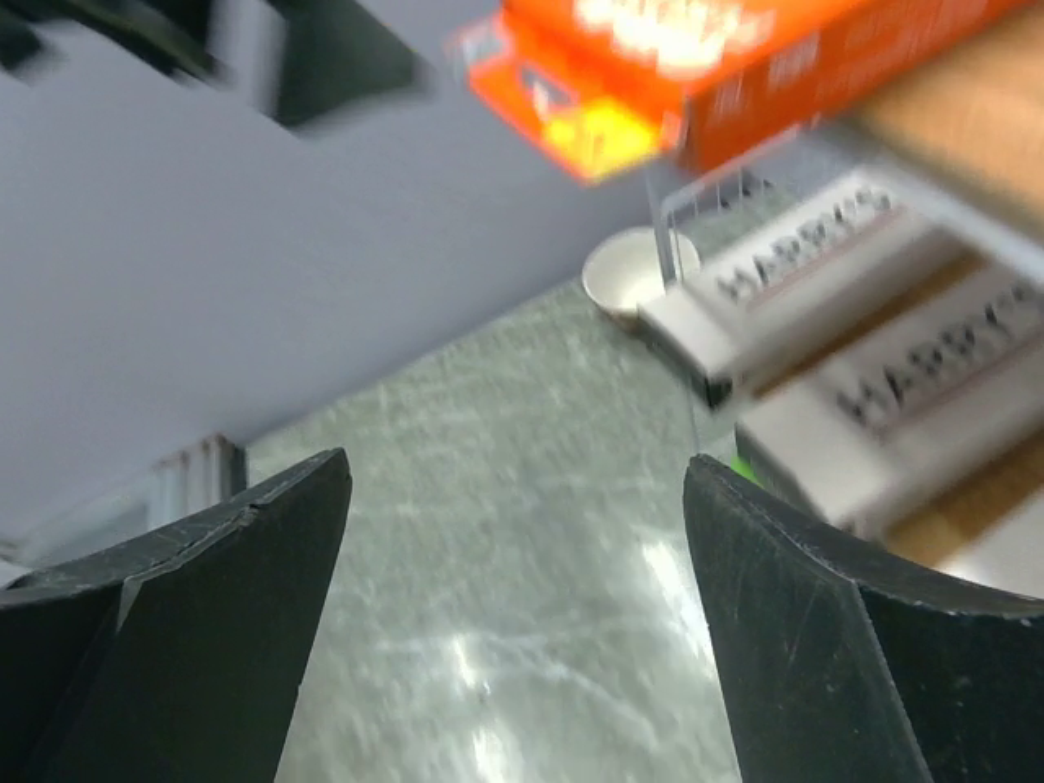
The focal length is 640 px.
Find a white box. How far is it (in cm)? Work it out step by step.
Position in the image: (933, 395)
Opposite edges: (868, 337), (958, 480)
Span in the image = √((958 − 868)² + (480 − 337)²) = 169 px
True span ≈ 6.5 cm
Distance = focal length × true span / span in the image = 640 × 6.5 / 169 = 24.6 cm
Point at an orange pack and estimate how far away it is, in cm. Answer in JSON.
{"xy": [610, 85], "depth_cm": 15.0}
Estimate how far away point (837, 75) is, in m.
0.14
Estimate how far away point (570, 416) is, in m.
0.64
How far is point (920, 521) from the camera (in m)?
0.23
